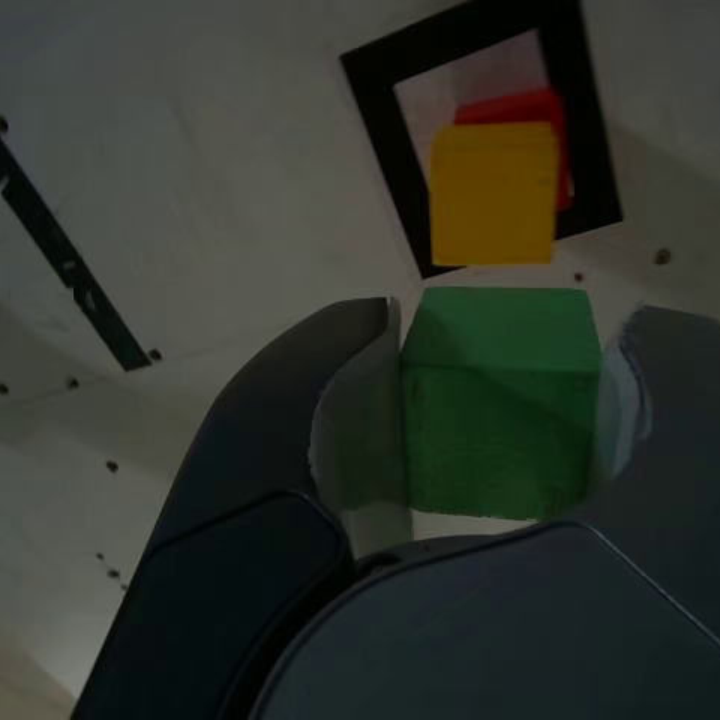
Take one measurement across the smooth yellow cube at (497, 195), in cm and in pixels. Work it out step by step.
Actual size ≈ 4.4 cm
Opposite edges: (431, 195), (555, 195)
Size in pixels = 555 − 431 = 124 px
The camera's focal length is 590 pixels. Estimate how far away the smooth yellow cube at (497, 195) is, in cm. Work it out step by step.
Distance = focal length × actual size / size in pixels = 590 × 4.4 / 124 = 20.9 cm
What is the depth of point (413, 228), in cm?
28.0
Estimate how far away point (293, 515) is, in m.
0.07
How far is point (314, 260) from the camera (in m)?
0.29
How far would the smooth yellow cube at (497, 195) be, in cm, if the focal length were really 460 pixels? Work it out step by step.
Distance = focal length × actual size / size in pixels = 460 × 4.4 / 124 = 16.3 cm
